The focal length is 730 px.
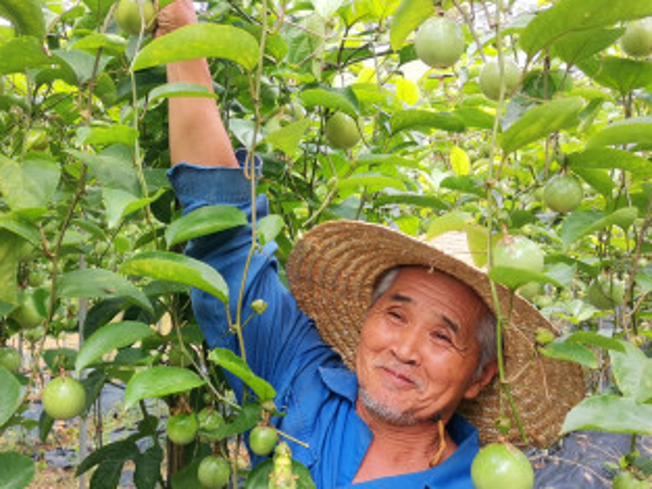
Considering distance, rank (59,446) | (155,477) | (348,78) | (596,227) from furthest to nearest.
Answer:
(59,446) > (348,78) > (155,477) > (596,227)

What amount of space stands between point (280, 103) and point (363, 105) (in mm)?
237

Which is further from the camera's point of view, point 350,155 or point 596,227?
point 350,155

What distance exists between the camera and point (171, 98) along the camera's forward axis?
4.26ft

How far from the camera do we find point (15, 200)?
960 mm

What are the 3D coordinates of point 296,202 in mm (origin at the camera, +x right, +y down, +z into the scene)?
(-72, -96, 1690)

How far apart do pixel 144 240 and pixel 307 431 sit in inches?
19.0

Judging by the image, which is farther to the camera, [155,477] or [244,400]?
[155,477]

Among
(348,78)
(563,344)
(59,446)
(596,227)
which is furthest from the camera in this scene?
(59,446)

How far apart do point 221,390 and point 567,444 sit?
455 centimetres

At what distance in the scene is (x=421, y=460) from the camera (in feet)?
4.38

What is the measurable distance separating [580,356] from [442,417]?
1.34ft

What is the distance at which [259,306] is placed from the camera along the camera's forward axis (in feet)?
3.93

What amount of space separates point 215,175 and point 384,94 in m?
0.54

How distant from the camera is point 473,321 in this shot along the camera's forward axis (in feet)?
4.38

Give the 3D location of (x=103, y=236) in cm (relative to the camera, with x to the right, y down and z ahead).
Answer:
(-34, -1, 109)

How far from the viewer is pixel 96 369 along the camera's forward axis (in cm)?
138

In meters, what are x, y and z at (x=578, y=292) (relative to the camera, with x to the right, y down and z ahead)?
(1.39, 0.27, 4.32)

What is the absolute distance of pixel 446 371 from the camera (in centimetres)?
128

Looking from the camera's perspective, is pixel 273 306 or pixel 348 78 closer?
pixel 273 306

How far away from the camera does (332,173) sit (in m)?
1.62

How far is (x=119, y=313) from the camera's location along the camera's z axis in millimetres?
1474

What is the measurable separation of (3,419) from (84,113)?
54 centimetres
